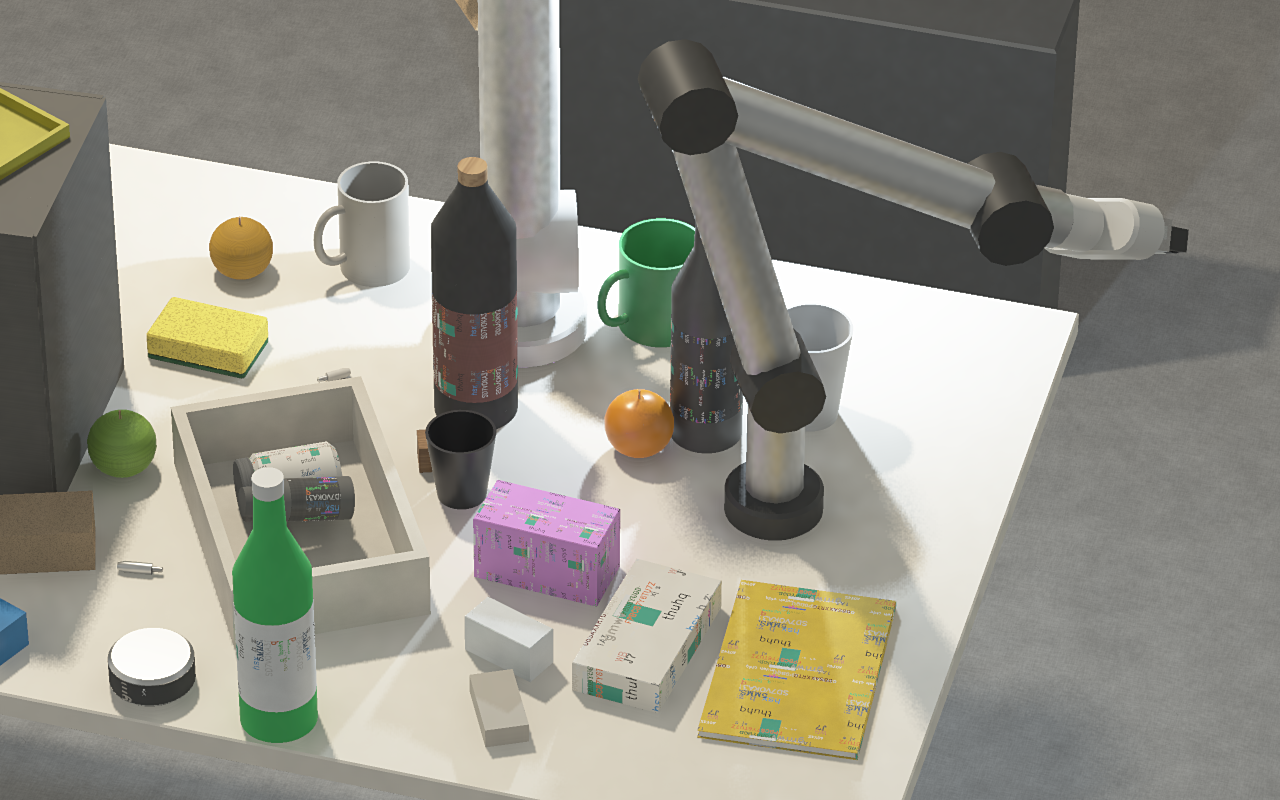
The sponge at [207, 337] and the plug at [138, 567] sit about 1 ft from each other.
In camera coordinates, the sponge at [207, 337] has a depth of 18 ft.
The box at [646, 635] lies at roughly 17 ft from the camera.
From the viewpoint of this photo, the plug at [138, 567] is 17 ft away.
